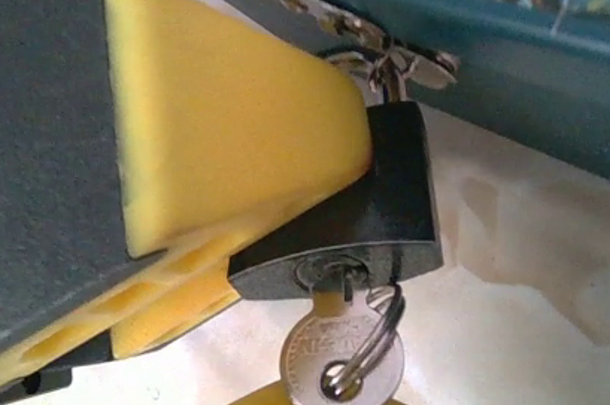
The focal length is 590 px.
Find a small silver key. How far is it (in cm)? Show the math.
Pixel: (342, 355)
Edge pixels: (292, 333), (403, 367)
Span in pixels = sqrt((403 - 292)^2 + (367 - 333)^2) = 116 px
True span: about 1.6 cm
Depth = focal length * true span / span in pixels = 590 * 1.6 / 116 = 8.1 cm
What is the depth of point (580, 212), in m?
0.121
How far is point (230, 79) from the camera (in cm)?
7.1
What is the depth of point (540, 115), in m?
0.097
